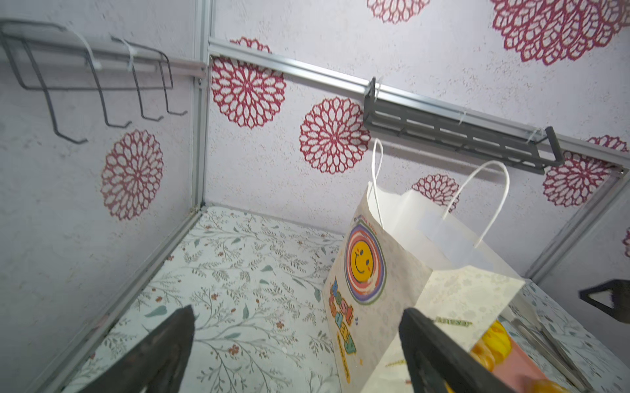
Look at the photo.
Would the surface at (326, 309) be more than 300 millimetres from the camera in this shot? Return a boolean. True
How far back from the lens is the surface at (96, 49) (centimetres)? 27.2 centimetres.
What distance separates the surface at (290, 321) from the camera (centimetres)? 42.6 centimetres.
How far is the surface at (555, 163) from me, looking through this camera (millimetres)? 508 millimetres.
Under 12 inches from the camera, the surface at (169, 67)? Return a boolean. False
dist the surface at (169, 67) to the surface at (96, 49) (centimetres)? 15.2 centimetres.
